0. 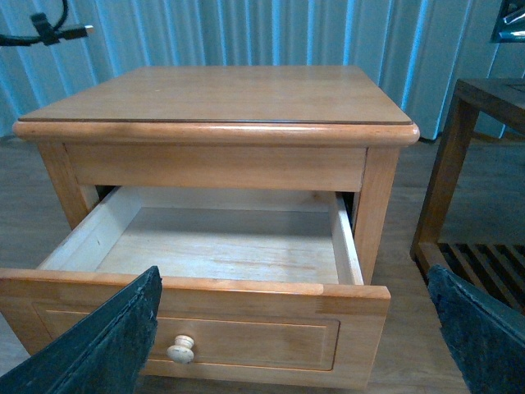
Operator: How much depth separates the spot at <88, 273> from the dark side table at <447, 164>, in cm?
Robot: The range offset of the dark side table at <447, 164> beyond the spot at <88, 273> is 43.5 centimeters.
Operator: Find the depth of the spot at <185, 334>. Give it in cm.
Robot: Looking through the camera, the spot at <185, 334> is about 31.0 centimeters away.
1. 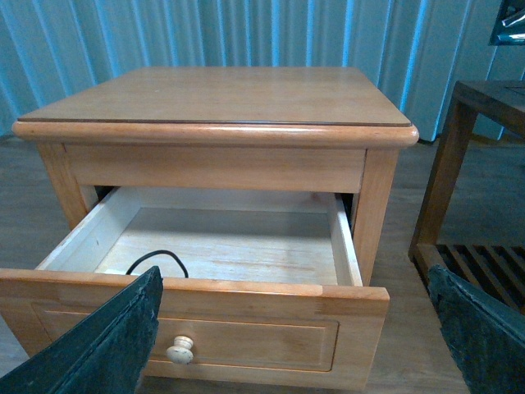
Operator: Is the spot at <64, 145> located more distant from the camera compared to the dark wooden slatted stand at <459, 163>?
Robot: No
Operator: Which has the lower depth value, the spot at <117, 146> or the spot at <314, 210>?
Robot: The nearer to the camera, of the spot at <117, 146> and the spot at <314, 210>, is the spot at <117, 146>.
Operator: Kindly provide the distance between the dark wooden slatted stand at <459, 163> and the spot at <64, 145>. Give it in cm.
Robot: distance from the dark wooden slatted stand at <459, 163> to the spot at <64, 145> is roughly 76.8 centimeters
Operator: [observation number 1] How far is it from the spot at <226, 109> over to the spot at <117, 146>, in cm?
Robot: The vector from the spot at <226, 109> to the spot at <117, 146> has a length of 14.2 centimeters.
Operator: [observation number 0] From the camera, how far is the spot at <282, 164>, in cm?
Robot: From where the picture was taken, the spot at <282, 164> is about 39.5 centimeters away.
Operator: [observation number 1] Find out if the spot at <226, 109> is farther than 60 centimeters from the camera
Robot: No
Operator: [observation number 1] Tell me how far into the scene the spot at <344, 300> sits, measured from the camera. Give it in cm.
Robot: The spot at <344, 300> has a depth from the camera of 27.0 centimeters.
